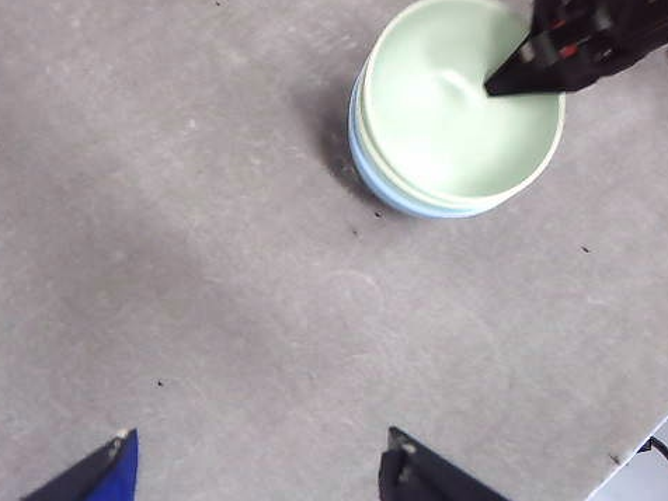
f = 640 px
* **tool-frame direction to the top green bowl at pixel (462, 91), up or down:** up
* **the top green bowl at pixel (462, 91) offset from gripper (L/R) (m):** right 0.14
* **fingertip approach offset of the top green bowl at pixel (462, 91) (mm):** 375
